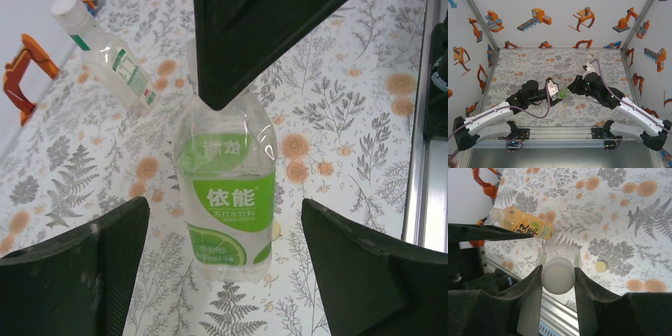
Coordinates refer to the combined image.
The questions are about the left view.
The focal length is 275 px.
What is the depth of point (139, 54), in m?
0.577
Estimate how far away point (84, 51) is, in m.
0.384
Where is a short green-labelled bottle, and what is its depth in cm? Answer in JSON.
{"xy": [227, 203], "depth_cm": 15.2}
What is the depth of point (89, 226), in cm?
10.0
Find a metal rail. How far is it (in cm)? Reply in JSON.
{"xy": [427, 182], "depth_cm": 33.7}
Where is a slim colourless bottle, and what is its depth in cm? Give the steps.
Location: (113, 56)
Edges: (89, 66), (120, 38)
Apparent size = sqrt((120 - 89)^2 + (66 - 38)^2) = 42 px
Physical size ≈ 6.3 cm
Depth = focal length * physical size / apparent size = 275 * 6.3 / 42 = 41.2 cm
